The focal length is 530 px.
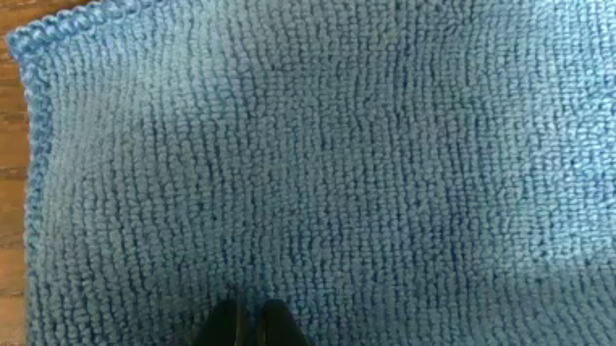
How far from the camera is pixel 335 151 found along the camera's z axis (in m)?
0.097

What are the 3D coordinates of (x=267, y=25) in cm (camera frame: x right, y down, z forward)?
(-0.8, -2.7, 9.5)

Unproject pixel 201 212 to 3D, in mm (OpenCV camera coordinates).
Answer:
(-19, 7, 94)

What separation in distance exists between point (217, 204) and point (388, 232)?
3.1 centimetres

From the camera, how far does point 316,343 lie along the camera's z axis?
9.7 centimetres

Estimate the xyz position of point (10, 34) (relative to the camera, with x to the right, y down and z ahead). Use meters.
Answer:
(-0.054, -0.025, 0.089)

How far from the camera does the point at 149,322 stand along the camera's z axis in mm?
92

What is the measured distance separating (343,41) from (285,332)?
5.2cm

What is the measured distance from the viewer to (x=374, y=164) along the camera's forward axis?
0.098m

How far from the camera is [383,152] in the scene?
0.098 m

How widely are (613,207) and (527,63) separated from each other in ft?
0.102

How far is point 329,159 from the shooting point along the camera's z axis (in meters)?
0.097

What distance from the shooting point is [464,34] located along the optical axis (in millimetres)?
99

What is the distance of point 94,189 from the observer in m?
0.091

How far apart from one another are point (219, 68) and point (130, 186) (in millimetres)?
27

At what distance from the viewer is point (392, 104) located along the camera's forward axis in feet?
0.322
